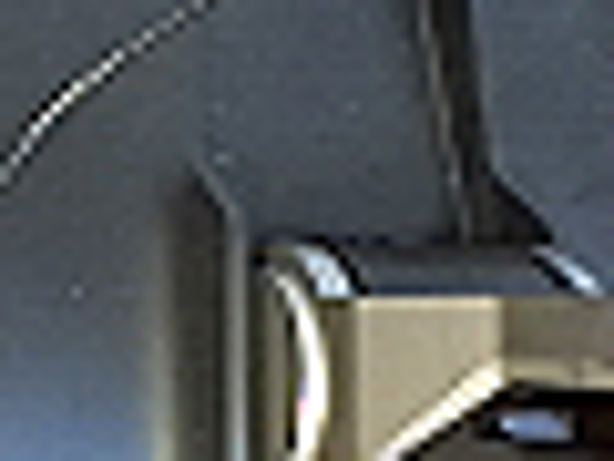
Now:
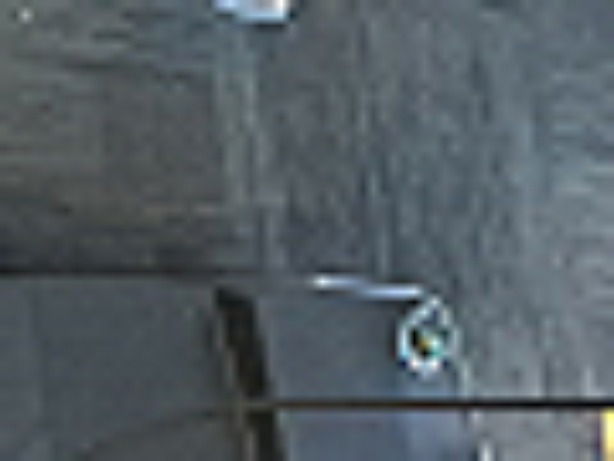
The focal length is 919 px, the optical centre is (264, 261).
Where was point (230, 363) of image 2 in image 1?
[425, 10]
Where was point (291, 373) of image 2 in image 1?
[499, 11]
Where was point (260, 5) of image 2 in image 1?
out of view
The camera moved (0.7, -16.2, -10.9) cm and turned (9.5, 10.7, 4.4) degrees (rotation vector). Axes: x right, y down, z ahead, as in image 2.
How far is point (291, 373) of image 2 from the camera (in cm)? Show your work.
Same point in image 1: (499, 11)
Lens distortion: small
With the camera's turn undone = (499, 11) rotated by (-9.5, -10.7, -4.4) degrees = (305, 164)
Parallax in y = 164 − 373 = -209 px
Pixels from centre = 164 − 261 = -97 px
Depth = (focal length × move down − pixels from centre × move ahead) / parallax = (919 × (-16.2) − (-97) × (-10.9)) / (-209) = (-14887.8 − 1057.3) / (-209) = -15945.1 / (-209) = 76.3 cm
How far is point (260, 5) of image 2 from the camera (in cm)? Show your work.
Same point in image 1: out of view, so can't triangulate
Depth by eye ≈ 119.5 cm
